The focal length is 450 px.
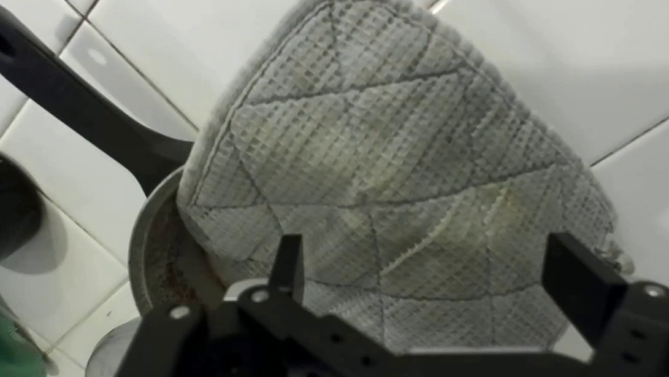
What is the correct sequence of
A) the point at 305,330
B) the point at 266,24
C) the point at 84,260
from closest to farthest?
1. the point at 305,330
2. the point at 266,24
3. the point at 84,260

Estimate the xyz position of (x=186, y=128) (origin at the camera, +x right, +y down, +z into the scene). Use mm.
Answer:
(-80, -32, 246)

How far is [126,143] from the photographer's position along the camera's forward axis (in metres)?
0.200

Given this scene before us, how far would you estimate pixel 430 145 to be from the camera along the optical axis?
17.5cm

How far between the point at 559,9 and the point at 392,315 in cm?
15.3

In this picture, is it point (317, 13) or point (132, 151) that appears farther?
point (132, 151)

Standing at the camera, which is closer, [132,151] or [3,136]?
[132,151]

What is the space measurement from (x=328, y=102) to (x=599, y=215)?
0.141 m

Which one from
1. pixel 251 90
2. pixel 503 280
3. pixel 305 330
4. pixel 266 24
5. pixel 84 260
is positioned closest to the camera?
pixel 305 330

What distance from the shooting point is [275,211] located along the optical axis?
0.192m

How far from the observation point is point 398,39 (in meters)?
0.173

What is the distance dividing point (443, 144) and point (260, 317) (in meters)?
0.104

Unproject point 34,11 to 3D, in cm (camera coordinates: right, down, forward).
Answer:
(-15.2, -8.9, 23.2)

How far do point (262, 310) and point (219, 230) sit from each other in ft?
0.346

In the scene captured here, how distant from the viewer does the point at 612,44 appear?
0.198m

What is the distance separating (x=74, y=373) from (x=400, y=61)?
1.126ft

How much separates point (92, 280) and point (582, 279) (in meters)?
0.295

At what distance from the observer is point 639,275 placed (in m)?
0.242

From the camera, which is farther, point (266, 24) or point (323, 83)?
point (266, 24)

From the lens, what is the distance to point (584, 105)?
210 mm

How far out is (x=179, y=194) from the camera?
197 mm

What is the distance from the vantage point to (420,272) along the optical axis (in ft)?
0.613

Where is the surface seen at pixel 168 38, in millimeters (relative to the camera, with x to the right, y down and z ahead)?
(-82, -74, 227)
